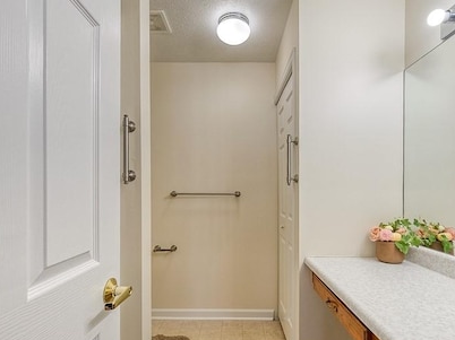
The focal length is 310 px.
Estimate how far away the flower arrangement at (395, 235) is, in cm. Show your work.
Edges: (374, 226), (420, 245)
Physical size ≈ 24.9 cm
Apparent size = √((420 - 374)² + (245 - 226)²) = 50 px
Distance = focal length × physical size / apparent size = 310 × 24.9 / 50 = 154.4 cm
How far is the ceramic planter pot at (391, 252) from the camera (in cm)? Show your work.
Edges: (375, 254), (404, 254)
Physical size ≈ 14.7 cm
Apparent size = 404 - 375 = 29 px
Distance = focal length × physical size / apparent size = 310 × 14.7 / 29 = 157.1 cm
